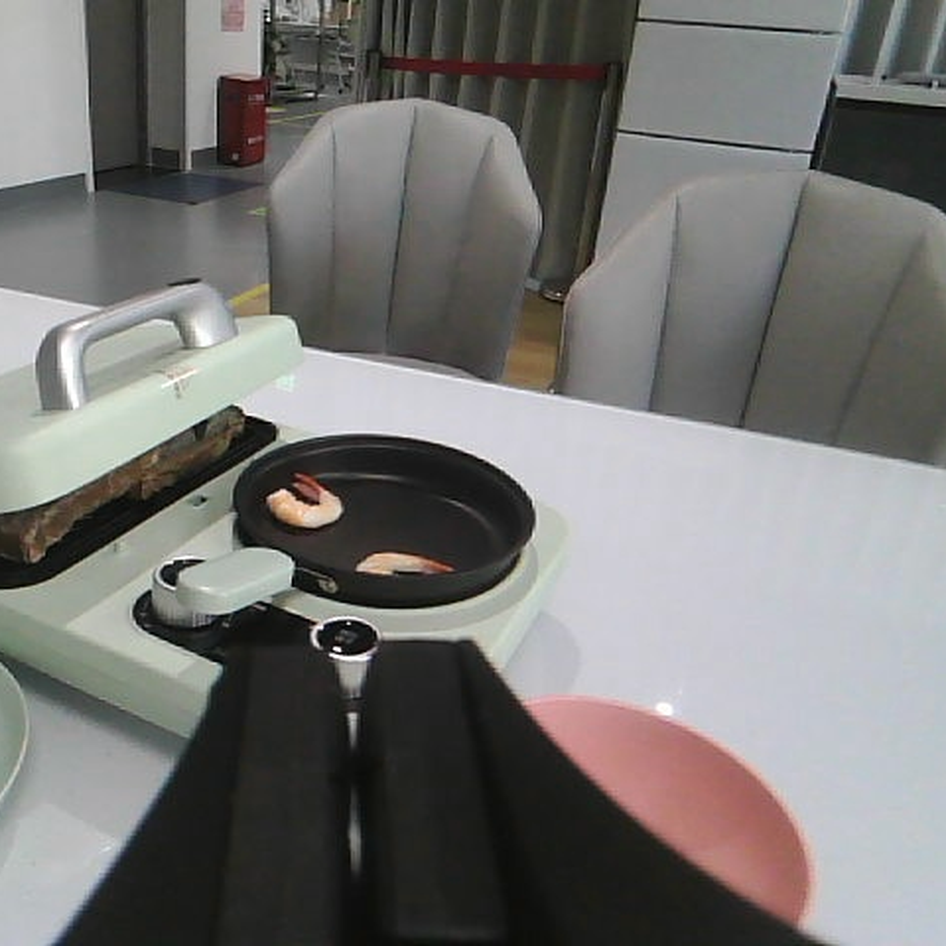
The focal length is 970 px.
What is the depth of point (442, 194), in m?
1.746
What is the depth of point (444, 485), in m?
0.586
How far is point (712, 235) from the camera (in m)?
1.246
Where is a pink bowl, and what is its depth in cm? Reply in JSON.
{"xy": [675, 779], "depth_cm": 41.1}
